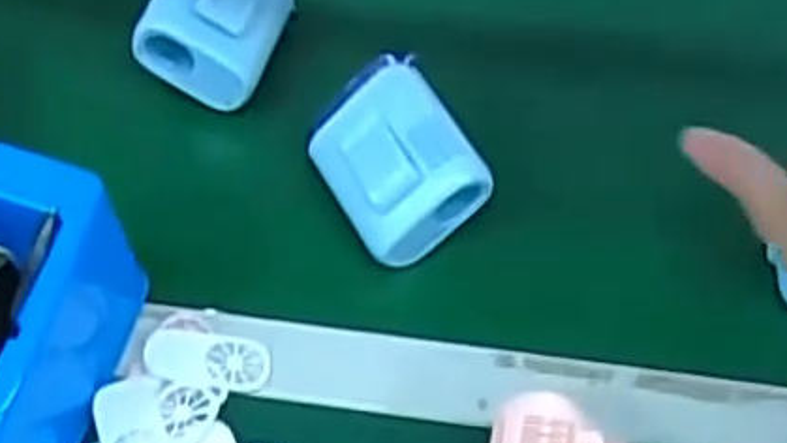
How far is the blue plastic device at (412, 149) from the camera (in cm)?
54.1
